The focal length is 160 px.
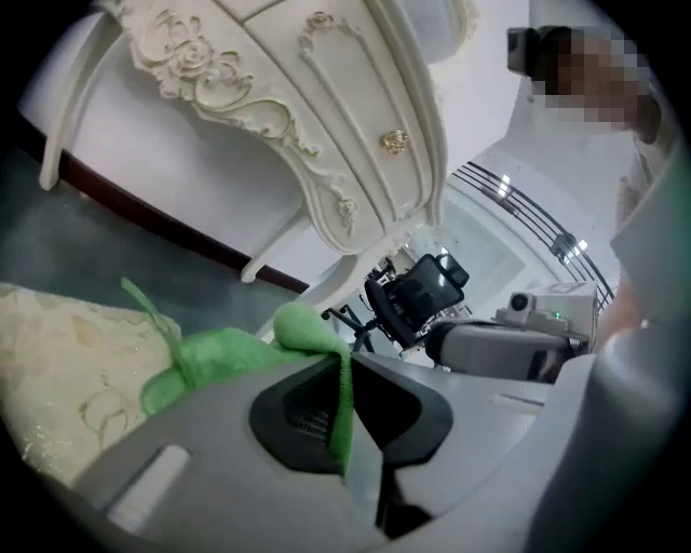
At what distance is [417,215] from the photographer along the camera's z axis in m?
0.354

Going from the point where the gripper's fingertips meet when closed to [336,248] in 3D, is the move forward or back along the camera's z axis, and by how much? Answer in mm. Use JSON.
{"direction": "forward", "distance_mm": 180}

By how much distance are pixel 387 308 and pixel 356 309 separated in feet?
1.784

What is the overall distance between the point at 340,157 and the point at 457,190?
3735 mm

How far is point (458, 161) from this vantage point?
798 mm

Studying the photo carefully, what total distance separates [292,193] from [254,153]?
0.698 ft

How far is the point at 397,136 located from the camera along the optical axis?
16.2cm

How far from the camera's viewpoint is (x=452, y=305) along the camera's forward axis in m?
1.238

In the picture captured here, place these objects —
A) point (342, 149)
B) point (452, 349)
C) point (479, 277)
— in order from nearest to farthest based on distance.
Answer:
point (452, 349), point (342, 149), point (479, 277)

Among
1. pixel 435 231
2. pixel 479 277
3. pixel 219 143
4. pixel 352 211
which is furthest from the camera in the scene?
pixel 435 231

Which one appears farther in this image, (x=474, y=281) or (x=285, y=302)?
(x=474, y=281)

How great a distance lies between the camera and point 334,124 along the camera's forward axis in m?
0.147

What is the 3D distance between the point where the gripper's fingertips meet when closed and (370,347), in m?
1.276

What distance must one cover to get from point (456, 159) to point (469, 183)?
10.475ft

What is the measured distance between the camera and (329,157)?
17.4 centimetres

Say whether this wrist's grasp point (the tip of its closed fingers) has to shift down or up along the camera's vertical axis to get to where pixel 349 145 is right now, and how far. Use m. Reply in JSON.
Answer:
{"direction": "up", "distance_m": 0.213}

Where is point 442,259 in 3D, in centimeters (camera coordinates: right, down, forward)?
(93.4, -13.5, 140.4)

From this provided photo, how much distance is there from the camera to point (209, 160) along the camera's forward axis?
0.376 m

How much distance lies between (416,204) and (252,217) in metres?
0.619

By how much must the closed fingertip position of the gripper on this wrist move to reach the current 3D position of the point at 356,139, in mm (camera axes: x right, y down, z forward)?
(8, -219, 57)

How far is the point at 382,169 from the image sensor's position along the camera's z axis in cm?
20.5

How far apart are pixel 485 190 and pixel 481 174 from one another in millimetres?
505

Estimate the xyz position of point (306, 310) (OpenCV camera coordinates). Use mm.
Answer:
(-29, 28, 123)

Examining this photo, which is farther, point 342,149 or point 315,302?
point 315,302

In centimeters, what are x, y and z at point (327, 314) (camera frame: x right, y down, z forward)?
(-12.2, 31.3, 121.6)

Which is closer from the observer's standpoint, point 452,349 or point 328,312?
point 452,349

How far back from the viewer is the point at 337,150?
172 mm
